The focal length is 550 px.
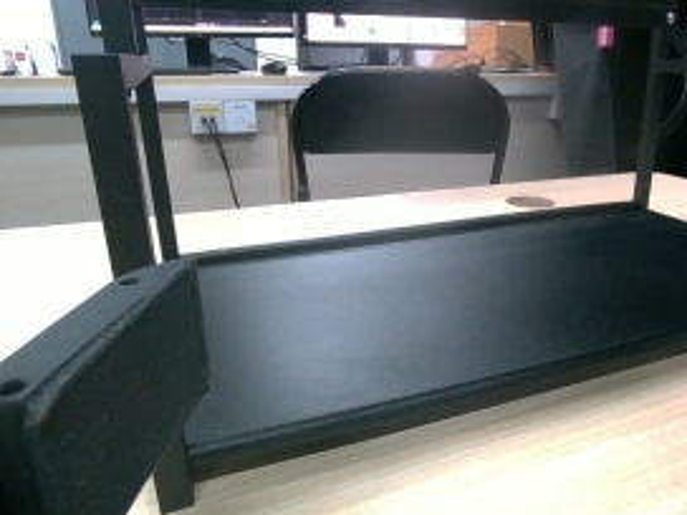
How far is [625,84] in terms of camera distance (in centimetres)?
145.7

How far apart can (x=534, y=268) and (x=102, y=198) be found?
0.867 ft

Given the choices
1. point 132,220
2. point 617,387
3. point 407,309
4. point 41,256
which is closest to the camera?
point 132,220

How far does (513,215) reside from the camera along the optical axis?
41.6cm

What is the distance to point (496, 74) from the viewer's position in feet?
5.60

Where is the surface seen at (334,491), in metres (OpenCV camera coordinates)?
(-0.002, 0.075, 0.180)

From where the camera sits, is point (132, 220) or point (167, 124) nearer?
point (132, 220)

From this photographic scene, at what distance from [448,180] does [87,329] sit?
170.8cm

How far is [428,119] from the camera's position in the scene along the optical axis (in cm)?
105.6

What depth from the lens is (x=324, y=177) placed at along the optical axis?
1598mm

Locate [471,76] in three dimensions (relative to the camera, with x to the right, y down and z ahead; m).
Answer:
(0.235, -0.333, 0.981)

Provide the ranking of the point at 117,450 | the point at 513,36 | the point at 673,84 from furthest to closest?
the point at 513,36 > the point at 673,84 > the point at 117,450

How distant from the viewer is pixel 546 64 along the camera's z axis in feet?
6.49

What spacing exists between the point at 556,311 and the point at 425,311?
0.221ft

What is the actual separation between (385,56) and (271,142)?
65.0cm

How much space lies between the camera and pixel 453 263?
0.34 m

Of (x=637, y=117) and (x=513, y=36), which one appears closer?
(x=637, y=117)

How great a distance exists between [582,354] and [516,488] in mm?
77

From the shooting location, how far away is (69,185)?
1468mm

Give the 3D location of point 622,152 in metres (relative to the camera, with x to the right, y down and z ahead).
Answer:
(0.833, -0.313, 1.541)

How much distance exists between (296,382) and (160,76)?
4.764 ft

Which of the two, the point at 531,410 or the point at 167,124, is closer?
the point at 531,410

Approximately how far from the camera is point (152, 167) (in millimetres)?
293
